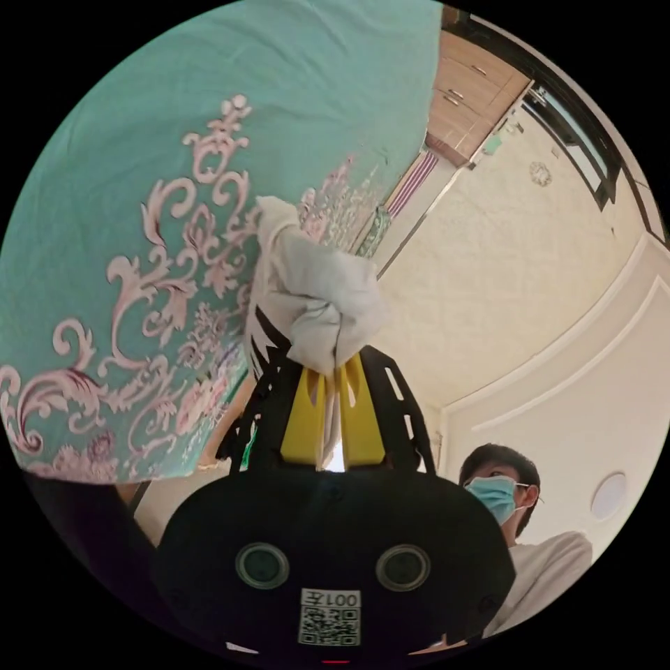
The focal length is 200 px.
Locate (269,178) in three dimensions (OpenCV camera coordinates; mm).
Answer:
(-73, -175, 163)

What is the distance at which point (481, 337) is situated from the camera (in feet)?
5.630

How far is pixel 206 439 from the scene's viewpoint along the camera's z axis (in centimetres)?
46.9

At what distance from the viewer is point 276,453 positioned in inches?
2.40

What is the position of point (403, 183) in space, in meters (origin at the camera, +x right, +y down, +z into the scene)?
(0.457, -1.090, 1.067)

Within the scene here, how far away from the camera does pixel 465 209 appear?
1100mm

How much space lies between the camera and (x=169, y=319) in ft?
0.509

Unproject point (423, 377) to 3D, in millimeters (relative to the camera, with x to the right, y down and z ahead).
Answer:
(1094, 480, 2341)

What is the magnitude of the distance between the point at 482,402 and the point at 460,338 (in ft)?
3.703

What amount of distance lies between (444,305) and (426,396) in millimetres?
1437

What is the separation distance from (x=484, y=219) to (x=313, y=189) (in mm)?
1573

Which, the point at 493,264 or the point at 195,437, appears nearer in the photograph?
the point at 195,437

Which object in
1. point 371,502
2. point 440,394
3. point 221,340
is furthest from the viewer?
point 440,394

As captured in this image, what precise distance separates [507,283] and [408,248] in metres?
0.947

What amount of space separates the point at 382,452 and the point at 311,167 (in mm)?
320

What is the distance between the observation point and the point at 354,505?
0.043 metres

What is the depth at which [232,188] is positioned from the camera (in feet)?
0.433

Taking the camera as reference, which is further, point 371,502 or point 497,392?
point 497,392

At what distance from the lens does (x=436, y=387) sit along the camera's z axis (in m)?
2.381

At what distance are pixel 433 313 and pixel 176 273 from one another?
76.41 inches

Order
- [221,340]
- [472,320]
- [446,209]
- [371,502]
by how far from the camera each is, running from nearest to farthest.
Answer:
[371,502] → [221,340] → [446,209] → [472,320]

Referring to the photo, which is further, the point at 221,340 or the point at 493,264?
the point at 493,264

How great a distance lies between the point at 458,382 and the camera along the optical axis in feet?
7.279
